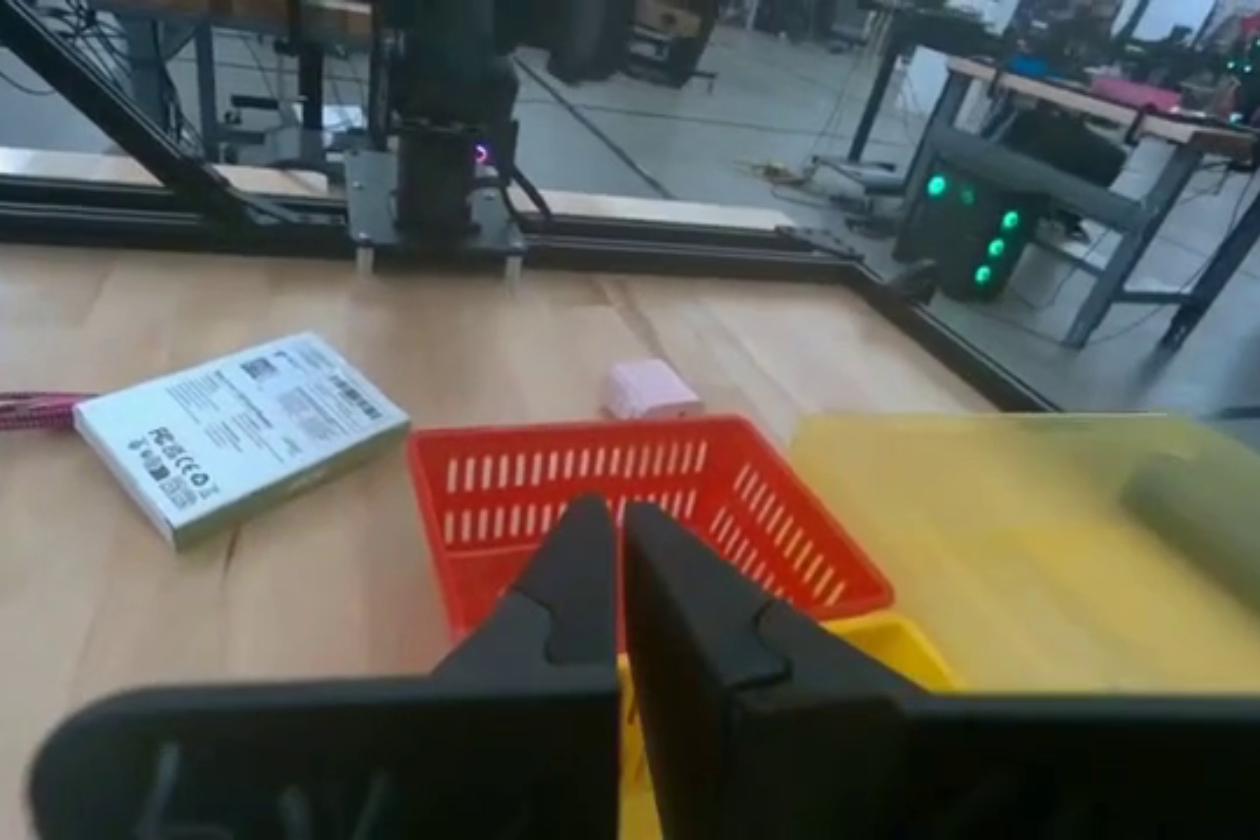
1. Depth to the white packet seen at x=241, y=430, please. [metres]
approx. 0.331 m
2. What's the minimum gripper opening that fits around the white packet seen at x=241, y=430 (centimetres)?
approx. 11.7 cm
